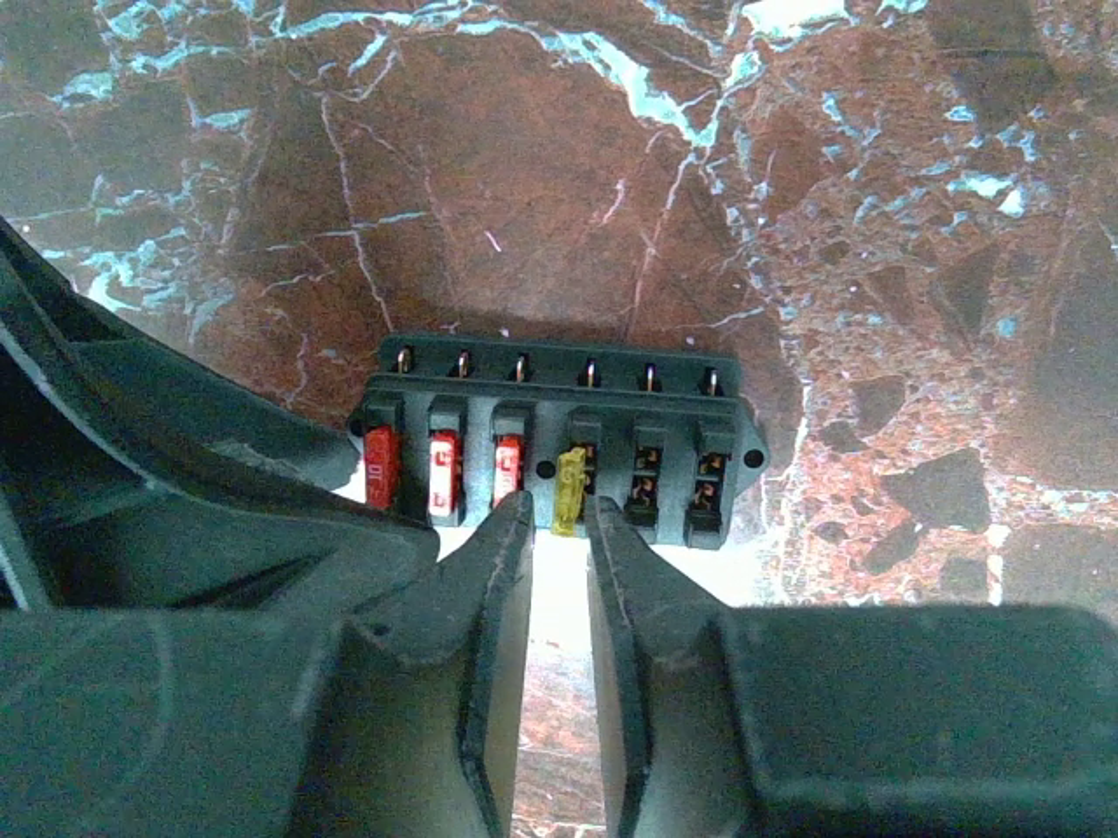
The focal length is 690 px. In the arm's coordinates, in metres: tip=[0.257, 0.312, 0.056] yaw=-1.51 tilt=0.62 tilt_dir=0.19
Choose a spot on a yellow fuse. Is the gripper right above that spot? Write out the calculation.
Yellow fuse: pixel (572, 463)
Where the gripper would land: (547, 478)
Offset right in the picture ~ 0.006 m
Offset up in the picture ~ 0.005 m
Picture right, in the arm's axes = (cos(yaw), sin(yaw)) = (cos(-1.51), sin(-1.51)) = (0.061, -0.998)
Picture up, in the arm's axes = (-sin(yaw), cos(yaw)) = (0.998, 0.061)
Move = offset right * picture right + offset up * picture up = 0.006 * (0.061, -0.998) + 0.005 * (0.998, 0.061) = (0.005, -0.006) m
New position = tip + move = (0.257, 0.312) + (0.005, -0.006) = (0.262, 0.306) m
Length of the move = sqrt(0.005**2 + (-0.006)**2) = 0.008 m
Lined up (within 0.02 m)? 0.008 < 0.02, so yes
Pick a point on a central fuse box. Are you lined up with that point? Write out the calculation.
Central fuse box: pixel (467, 419)
Where the gripper would land: (547, 478)
Offset right in the picture ~ -0.019 m
Offset up in the picture ~ 0.014 m
Picture right, in the arm's axes = (cos(yaw), sin(yaw)) = (cos(-1.51), sin(-1.51)) = (0.061, -0.998)
Picture up, in the arm's axes = (-sin(yaw), cos(yaw)) = (0.998, 0.061)
Move = offset right * picture right + offset up * picture up = -0.019 * (0.061, -0.998) + 0.014 * (0.998, 0.061) = (0.013, 0.020) m
New position = tip + move = (0.257, 0.312) + (0.013, 0.020) = (0.270, 0.332) m
Length of the move = sqrt(0.013**2 + 0.020**2) = 0.024 m
Lined up (within 0.02 m)? 0.024 >= 0.02, so no
